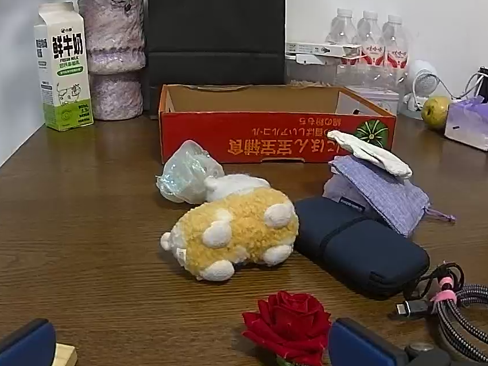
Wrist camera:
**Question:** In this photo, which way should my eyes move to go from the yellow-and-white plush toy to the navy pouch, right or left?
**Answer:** right

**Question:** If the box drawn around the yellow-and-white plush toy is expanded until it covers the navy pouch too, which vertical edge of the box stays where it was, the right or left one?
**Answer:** left

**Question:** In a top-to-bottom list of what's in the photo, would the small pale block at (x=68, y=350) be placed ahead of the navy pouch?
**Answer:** no

